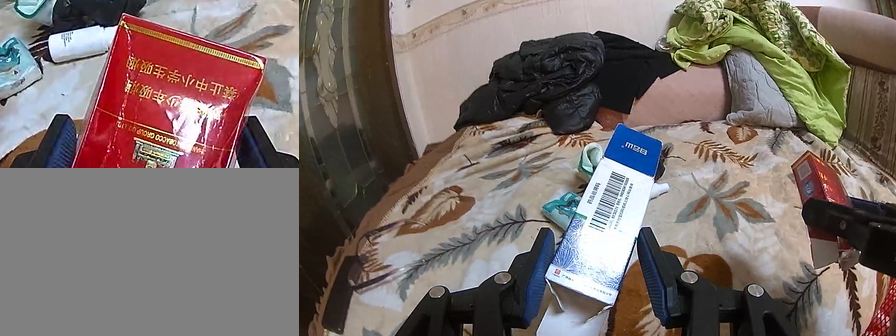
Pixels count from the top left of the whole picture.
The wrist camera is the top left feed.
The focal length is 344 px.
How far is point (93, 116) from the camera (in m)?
0.11
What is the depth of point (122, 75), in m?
0.12
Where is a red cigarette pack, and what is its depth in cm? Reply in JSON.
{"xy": [166, 133], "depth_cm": 10.9}
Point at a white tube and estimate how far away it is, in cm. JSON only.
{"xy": [79, 44], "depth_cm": 34.8}
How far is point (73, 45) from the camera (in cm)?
34.7
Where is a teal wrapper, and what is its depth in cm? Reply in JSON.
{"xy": [7, 69], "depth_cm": 33.5}
